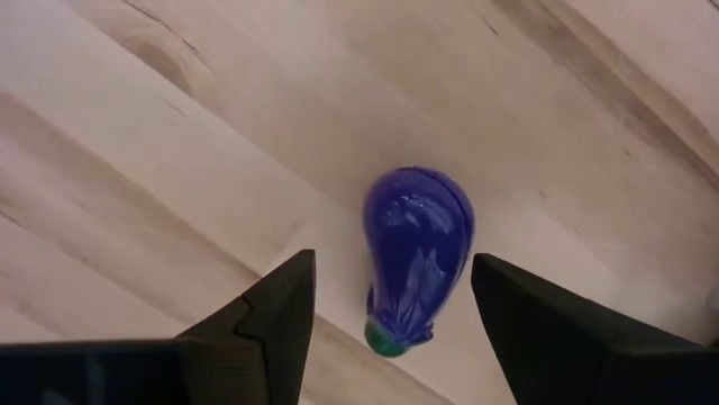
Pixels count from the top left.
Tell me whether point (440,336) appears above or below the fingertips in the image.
below

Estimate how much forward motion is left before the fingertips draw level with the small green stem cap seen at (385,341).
10 mm

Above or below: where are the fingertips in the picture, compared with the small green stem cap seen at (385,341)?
above

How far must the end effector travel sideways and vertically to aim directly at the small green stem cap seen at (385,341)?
1 mm left; 35 mm down

